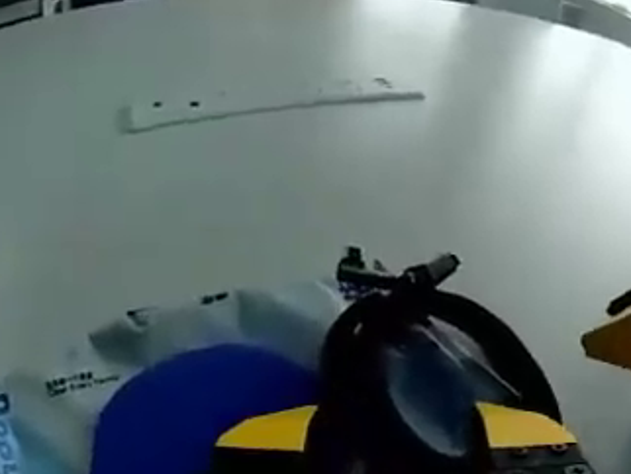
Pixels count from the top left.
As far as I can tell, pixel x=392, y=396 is 5.7 inches from the camera.
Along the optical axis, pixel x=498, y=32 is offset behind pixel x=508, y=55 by 5.3 inches.
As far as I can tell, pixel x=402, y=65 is 18.5 inches from the camera.
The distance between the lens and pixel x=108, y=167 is 10.6 inches.
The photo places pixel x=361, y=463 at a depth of 5.4 inches.
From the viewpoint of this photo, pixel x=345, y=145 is 12.2 inches away.
